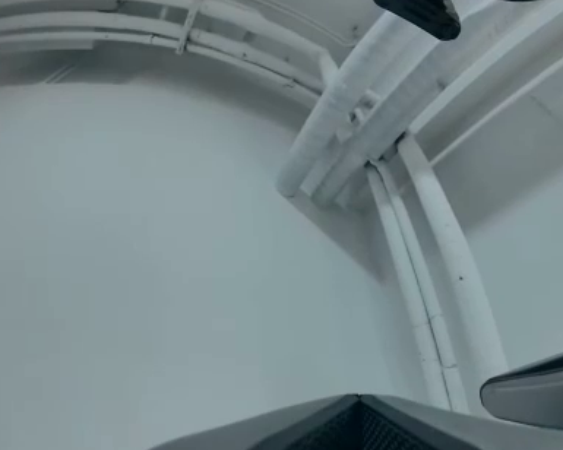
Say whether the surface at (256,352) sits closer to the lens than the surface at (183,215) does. Yes
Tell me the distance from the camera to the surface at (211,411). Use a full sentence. Relative to the camera, the surface at (211,411) sits at a depth of 0.472 m.
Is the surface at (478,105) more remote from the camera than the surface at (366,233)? No
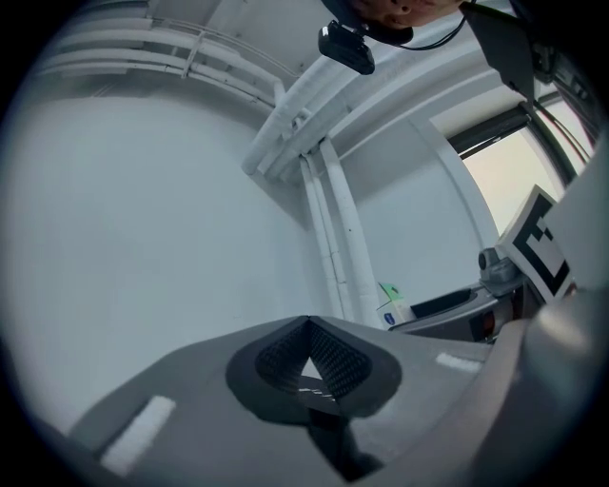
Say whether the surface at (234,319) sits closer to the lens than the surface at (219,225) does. Yes
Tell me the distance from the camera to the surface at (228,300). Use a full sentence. Relative to the camera, the surface at (228,300) sits at a depth of 0.624 m.
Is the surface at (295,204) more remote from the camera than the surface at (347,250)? Yes
